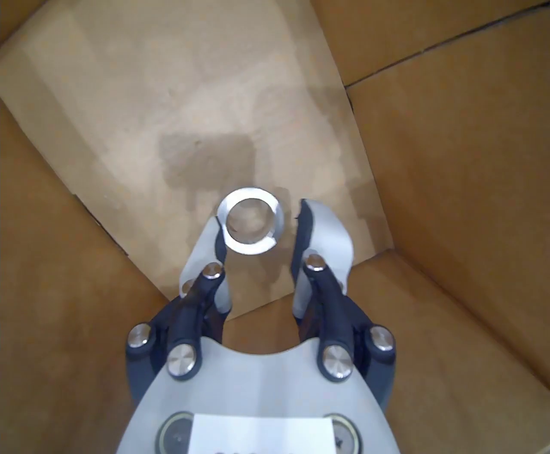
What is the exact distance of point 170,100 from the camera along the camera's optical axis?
134 mm

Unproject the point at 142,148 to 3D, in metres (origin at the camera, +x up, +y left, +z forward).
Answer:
(0.049, 0.089, 0.143)

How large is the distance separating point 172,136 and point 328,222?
122 millimetres

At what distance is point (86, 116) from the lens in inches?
5.21

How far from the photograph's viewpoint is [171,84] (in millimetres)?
130

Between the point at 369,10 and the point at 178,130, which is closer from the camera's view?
the point at 369,10

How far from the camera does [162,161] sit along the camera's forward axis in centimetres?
14.8

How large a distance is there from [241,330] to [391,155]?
0.19m

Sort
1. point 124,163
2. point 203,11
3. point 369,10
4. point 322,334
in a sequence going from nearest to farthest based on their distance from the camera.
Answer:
point 322,334 < point 369,10 < point 203,11 < point 124,163

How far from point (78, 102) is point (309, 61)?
15.6 centimetres

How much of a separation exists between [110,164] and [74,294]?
9.1 cm

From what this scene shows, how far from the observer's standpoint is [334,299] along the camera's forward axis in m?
0.07

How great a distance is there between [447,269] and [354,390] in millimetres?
118

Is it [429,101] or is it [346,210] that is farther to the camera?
[346,210]

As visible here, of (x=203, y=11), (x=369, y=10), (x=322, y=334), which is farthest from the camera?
(x=203, y=11)

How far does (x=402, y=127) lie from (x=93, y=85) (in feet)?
0.63

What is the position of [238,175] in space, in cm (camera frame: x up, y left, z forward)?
(3.2, 2.3, 15.6)

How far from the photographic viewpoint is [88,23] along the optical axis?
0.368 ft

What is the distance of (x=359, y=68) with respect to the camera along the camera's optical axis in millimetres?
115

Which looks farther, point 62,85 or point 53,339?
point 62,85

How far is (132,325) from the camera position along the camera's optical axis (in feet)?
0.49

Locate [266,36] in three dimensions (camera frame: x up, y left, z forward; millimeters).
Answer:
(114, 1, 124)

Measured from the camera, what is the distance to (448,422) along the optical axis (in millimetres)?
82
